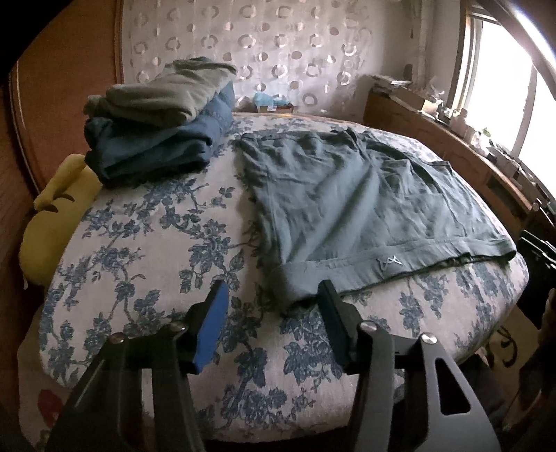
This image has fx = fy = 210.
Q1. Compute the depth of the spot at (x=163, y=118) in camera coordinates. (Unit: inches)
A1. About 6.8 in.

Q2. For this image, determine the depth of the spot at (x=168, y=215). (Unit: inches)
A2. Estimated at 7.2 in.

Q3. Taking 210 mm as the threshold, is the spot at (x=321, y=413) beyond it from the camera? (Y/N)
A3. N.

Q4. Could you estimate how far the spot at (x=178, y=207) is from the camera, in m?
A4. Around 0.192 m.

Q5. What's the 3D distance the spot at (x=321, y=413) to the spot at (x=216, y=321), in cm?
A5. Best guess: 8.0 cm.

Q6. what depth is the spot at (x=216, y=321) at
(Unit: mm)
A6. Close to 91 mm.

